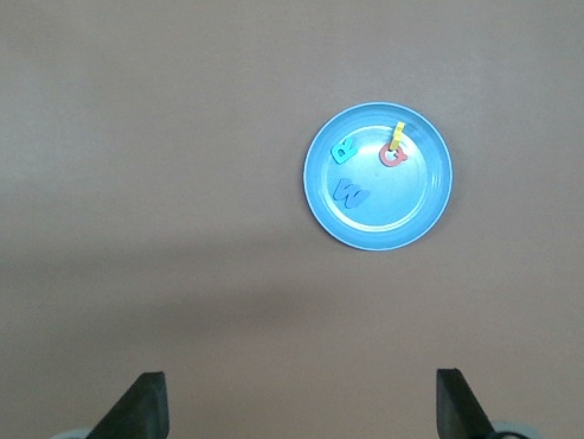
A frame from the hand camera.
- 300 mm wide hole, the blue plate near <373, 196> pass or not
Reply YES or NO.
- YES
